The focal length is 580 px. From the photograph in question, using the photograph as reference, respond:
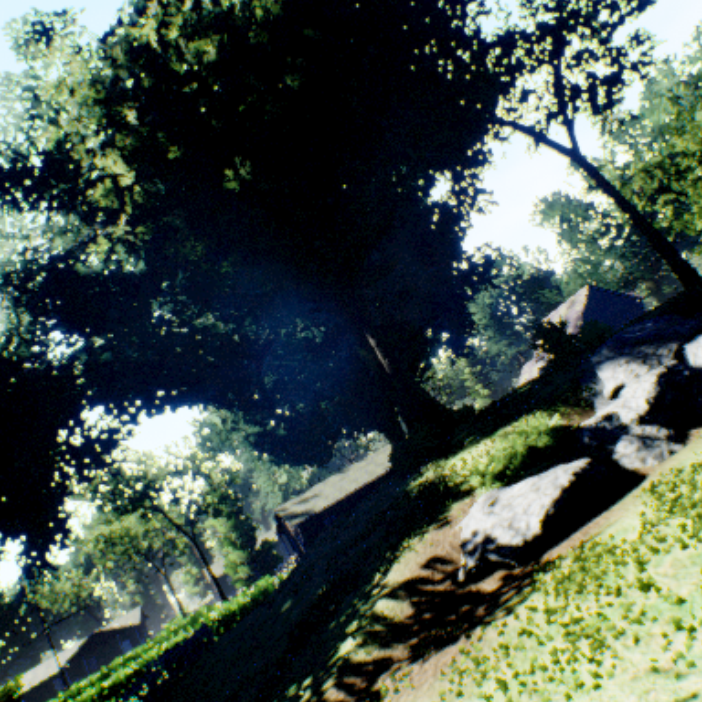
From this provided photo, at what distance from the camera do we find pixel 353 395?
4502 cm

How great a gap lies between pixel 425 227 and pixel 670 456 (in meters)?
28.0

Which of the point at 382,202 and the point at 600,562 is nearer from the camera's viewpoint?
the point at 600,562

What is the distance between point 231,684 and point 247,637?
3.53 m

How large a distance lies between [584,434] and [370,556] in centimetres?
710

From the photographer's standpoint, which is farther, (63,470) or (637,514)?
(63,470)

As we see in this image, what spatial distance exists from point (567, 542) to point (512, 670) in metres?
4.83

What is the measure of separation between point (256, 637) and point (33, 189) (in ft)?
76.8

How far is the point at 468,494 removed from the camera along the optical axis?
16270 mm

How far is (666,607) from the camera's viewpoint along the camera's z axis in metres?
7.07

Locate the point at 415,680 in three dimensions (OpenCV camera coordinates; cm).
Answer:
(104, 521, 967)

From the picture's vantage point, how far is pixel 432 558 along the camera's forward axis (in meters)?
14.2

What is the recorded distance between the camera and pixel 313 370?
48.6m

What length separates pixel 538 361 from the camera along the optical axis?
76.2 metres

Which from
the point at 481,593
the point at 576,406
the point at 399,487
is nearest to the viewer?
the point at 481,593

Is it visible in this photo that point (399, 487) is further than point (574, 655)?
Yes

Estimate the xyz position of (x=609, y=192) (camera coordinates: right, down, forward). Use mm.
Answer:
(11897, -7317, 26300)

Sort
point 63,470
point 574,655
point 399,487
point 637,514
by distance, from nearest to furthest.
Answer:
point 574,655
point 637,514
point 399,487
point 63,470

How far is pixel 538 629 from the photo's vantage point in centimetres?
871

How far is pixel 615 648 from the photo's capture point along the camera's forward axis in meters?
6.77

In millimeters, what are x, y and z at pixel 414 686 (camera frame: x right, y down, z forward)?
(992, 5185, 9476)

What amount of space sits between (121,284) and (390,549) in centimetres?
1979

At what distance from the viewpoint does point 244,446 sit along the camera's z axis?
42991 millimetres
